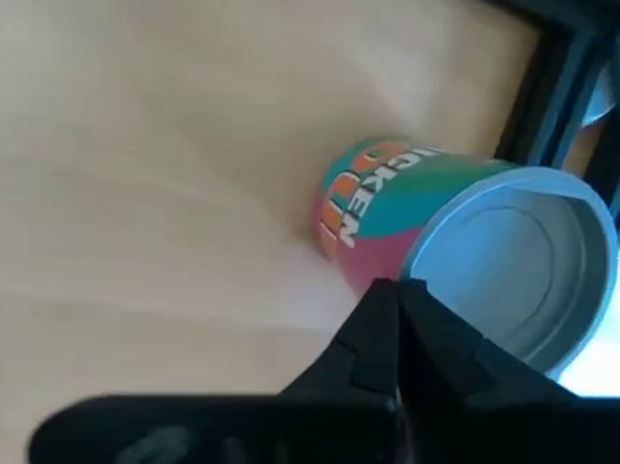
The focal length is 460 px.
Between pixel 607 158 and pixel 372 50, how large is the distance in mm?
123

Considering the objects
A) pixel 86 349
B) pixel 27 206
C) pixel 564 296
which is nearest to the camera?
pixel 564 296

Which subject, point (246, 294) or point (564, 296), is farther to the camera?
point (246, 294)

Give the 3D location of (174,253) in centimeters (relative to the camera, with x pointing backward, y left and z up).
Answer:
(-17.3, 4.9, -0.8)

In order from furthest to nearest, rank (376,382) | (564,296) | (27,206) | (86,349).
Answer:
1. (86,349)
2. (27,206)
3. (564,296)
4. (376,382)

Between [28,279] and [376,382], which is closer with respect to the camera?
[376,382]

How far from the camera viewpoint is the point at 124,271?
17.1 cm

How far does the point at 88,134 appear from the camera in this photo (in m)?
0.15

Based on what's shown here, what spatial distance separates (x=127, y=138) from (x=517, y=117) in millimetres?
156

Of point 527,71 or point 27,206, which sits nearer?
point 27,206

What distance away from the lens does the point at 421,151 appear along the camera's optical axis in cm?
14.7

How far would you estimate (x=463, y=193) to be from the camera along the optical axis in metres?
0.11

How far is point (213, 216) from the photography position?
0.17m

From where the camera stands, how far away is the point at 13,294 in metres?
0.16

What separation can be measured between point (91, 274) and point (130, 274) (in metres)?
0.01

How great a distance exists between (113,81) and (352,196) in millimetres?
84

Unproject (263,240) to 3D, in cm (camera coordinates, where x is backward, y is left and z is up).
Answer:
(-18.1, 1.8, -0.3)

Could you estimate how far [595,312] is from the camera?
127 millimetres

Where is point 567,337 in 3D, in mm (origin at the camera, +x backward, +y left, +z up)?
(-130, -76, -31)

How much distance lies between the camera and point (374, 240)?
0.400ft

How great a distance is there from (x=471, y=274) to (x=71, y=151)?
0.431 feet

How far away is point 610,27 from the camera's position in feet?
0.58
